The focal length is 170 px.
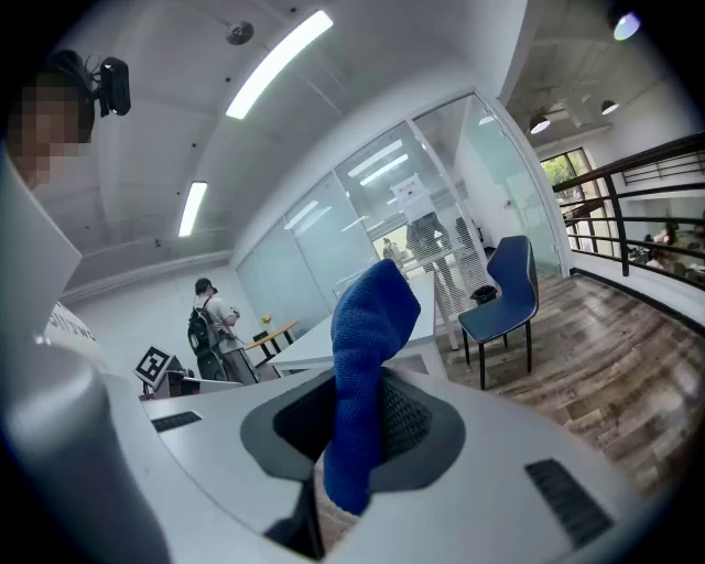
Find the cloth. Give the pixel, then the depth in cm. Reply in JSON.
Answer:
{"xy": [362, 386], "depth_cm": 8.2}

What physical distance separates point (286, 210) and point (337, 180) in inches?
36.97

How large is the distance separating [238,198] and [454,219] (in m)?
3.420

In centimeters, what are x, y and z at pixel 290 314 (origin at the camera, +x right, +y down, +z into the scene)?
(-116.5, 56.5, 280.4)

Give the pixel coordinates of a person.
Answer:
[209,325]

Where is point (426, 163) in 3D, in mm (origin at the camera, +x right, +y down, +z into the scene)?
(763, -1290, 1505)

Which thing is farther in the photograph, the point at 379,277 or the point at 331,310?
the point at 331,310

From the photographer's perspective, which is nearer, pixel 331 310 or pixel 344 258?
pixel 344 258

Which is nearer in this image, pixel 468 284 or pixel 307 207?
pixel 468 284

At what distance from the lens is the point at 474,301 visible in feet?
5.376

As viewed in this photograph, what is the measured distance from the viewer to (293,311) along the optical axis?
275.2 cm

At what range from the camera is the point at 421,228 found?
1710mm

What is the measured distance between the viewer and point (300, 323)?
108.54 inches

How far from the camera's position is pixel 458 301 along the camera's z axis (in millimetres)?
1718

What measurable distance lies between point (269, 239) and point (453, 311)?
2952 millimetres

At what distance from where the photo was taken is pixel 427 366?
499 mm

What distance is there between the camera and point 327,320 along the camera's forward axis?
4.489 ft

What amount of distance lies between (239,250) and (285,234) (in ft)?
4.741

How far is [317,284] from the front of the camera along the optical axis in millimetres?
2409
